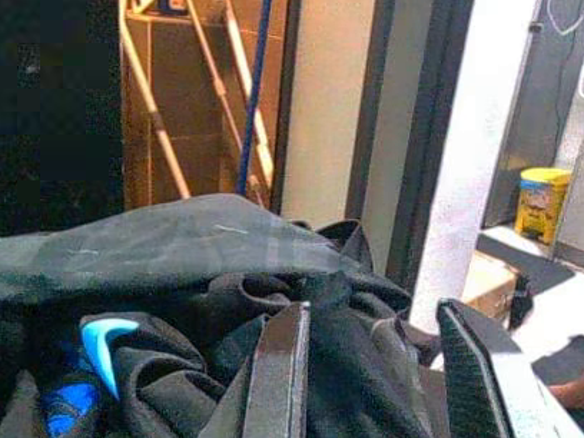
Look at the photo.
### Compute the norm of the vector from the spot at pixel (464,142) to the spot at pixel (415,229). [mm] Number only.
184

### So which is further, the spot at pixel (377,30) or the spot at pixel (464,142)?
spot at pixel (464,142)

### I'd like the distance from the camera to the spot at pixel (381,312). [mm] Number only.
257

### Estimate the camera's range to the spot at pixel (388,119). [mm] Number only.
994

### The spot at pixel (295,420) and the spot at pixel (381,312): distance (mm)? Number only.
186

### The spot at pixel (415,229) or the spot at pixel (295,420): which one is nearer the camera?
spot at pixel (295,420)

